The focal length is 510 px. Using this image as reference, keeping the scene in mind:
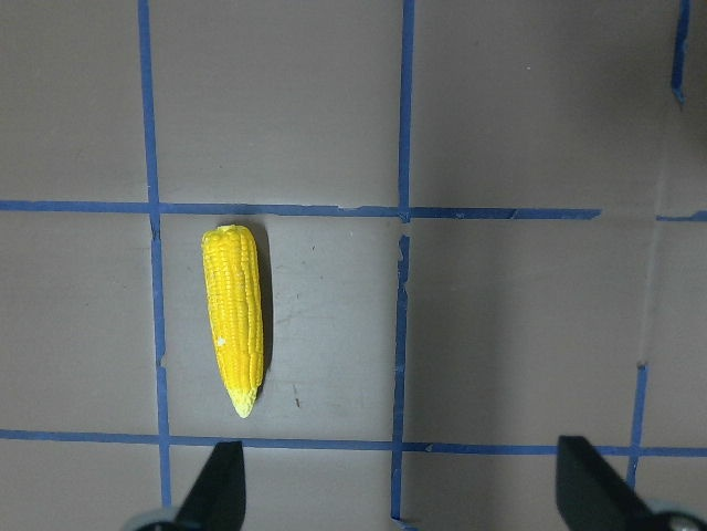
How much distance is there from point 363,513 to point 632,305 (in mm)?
344

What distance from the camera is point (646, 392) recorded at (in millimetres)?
510

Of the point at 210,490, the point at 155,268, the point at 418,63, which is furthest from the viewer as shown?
the point at 155,268

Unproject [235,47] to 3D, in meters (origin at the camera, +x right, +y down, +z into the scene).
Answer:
(-0.110, -0.200, 0.465)

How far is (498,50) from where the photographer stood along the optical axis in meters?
0.46

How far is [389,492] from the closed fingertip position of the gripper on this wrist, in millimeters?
415

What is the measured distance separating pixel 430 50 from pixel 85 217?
361 mm

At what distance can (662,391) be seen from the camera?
0.51 meters

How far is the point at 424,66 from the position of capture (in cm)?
46.5

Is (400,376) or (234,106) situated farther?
(400,376)

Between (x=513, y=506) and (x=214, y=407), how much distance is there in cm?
32.6

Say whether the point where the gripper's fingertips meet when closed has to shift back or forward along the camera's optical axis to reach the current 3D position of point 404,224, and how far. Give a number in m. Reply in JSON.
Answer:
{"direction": "forward", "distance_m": 0.328}

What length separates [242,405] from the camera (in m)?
0.49

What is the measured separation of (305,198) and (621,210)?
29.8 centimetres

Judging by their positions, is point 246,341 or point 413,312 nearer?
point 246,341

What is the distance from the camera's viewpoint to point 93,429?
20.90 inches

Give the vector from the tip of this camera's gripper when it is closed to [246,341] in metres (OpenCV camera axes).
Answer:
(-0.113, 0.010, 0.310)

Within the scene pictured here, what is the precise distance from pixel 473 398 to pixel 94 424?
390 mm

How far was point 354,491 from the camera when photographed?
535mm

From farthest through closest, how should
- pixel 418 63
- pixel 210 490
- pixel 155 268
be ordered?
pixel 155 268, pixel 418 63, pixel 210 490

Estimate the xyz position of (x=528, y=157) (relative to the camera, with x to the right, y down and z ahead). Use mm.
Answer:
(160, -102, 476)

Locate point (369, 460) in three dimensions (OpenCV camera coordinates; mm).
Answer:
(13, 199, 529)

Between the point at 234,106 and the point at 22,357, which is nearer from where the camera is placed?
the point at 234,106

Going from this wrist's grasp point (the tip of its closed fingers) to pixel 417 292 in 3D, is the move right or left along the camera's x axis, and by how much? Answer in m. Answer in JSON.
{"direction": "right", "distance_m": 0.047}

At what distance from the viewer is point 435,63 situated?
1.522 feet

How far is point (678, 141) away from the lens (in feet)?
1.54

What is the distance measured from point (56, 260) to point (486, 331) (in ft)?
1.40
